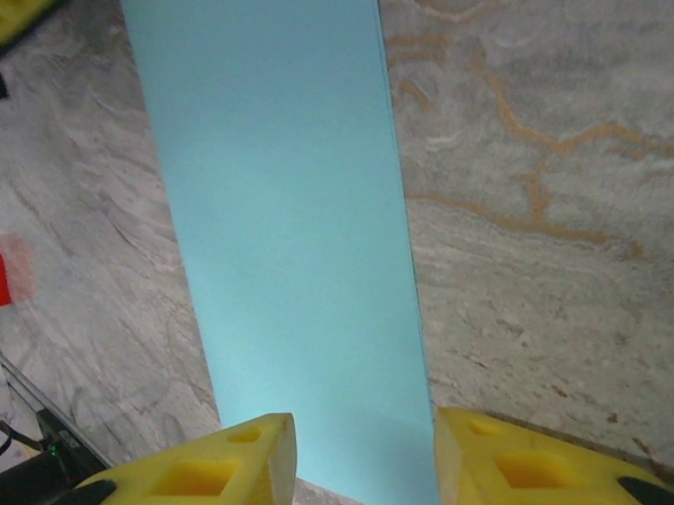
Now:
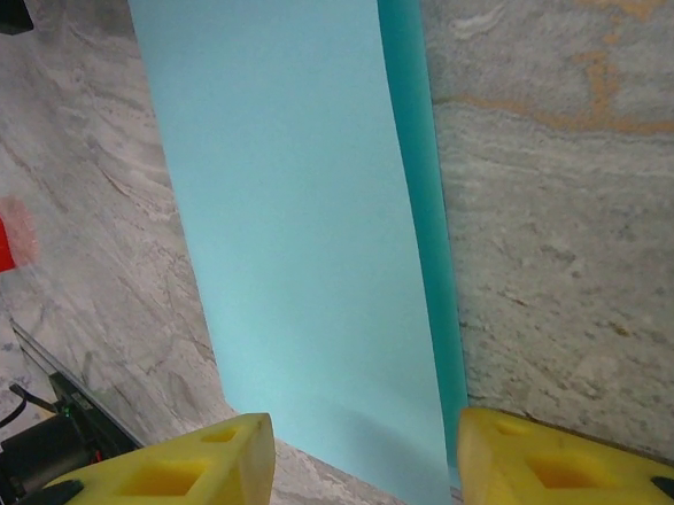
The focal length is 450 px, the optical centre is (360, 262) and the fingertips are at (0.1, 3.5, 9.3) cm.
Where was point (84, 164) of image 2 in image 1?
[94, 214]
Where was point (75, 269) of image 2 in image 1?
[74, 308]
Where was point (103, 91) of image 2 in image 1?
[119, 153]
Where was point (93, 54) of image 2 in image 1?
[112, 122]
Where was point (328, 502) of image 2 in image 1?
out of view
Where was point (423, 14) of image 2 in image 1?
[398, 129]
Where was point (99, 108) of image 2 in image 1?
[114, 167]
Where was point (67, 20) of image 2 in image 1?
[90, 90]
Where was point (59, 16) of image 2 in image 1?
[83, 86]
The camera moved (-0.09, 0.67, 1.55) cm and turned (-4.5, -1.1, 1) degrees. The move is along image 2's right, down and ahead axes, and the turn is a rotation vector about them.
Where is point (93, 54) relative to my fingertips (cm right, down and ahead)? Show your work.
Match in image 1: (112, 122)
Lens distortion: small
Corrected for the turn = (112, 122) rotated by (4.5, 1.1, -1) degrees = (114, 88)
Shift in y = 88 − 54 = 34 px
Pixels from centre = 88 − 262 = -174 px
Depth = (focal length × move down − pixels from centre × move ahead) ÷ shift = (450 × 0.67 − (-174) × 1.55) ÷ 34 = (301.5 − (-269.7)) ÷ 34 = 571.2 ÷ 34 = 16.8 cm
Right of the camera ≈ -10.1 cm
Down from the camera ≈ -7.9 cm
Offset = (right, down, depth) − fingertips = (-10.1, -7.9, 16.8) − (0.1, 3.5, 9.3) = (-10.2, -11.4, 7.5) cm
Is that point where the fingertips would close? no
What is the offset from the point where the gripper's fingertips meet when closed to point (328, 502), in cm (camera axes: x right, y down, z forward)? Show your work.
Match in image 1: out of view, so can't triangulate
Depth by eye ≈ 15.6 cm
Right of the camera = (x − centre x) × depth ÷ focal length = (328 − 360) × 15.6 ÷ 450 = -1.1 cm
Down from the camera = (y − centre y) × depth ÷ focal length = (502 − 262) × 15.6 ÷ 450 = 8.3 cm
Offset = (right, down, depth) − fingertips = (-1.1, 8.3, 15.6) − (0.1, 3.5, 9.3) = (-1.2, 4.8, 6.3) cm
Is that point where the fingertips would close? no
